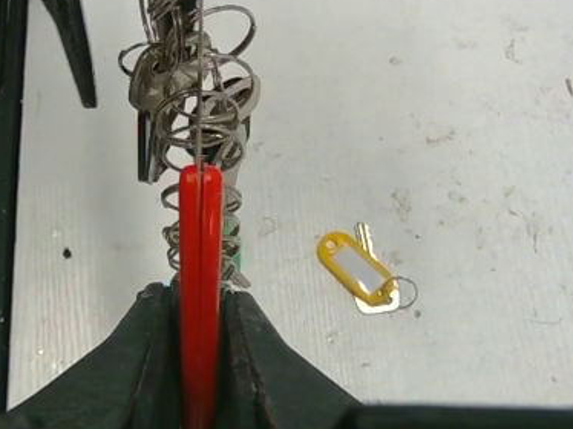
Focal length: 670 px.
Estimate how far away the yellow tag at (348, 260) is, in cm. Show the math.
Real size ≈ 5.0 cm
Opposite edges: (324, 236), (388, 300)
Size in pixels = √((388 − 324)² + (300 − 236)²) = 91 px
Distance from the camera = focal length × real size / size in pixels = 670 × 5.0 / 91 = 36.8 cm
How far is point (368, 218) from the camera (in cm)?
38.5
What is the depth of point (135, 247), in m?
0.38
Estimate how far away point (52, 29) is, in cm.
44.3
